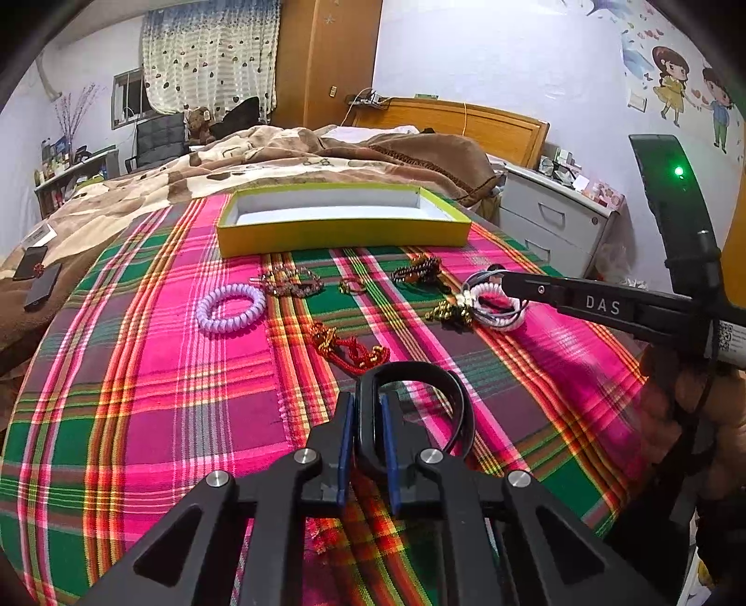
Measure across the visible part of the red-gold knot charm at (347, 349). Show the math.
Physical span ≈ 2.1 cm
Opposite edges: (340, 369), (353, 336)
Span in the image = sqrt((353 - 340)^2 + (369 - 336)^2) = 35 px
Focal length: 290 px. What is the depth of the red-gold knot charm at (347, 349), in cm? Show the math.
Distance = focal length * physical span / span in the image = 290 * 2.1 / 35 = 17.4 cm
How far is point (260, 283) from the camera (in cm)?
22.5
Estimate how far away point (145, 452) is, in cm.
10.5
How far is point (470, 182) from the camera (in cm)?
85.0
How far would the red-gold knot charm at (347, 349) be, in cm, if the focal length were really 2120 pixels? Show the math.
Distance = focal length * physical span / span in the image = 2120 * 2.1 / 35 = 127.2 cm
